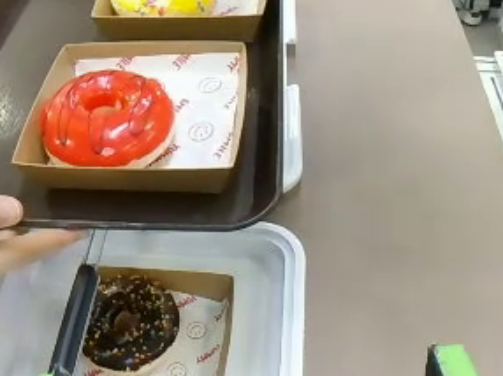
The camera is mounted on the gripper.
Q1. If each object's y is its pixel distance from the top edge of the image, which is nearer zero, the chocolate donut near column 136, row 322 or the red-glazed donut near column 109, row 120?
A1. the red-glazed donut

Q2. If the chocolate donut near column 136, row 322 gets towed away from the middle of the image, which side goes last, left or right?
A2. right

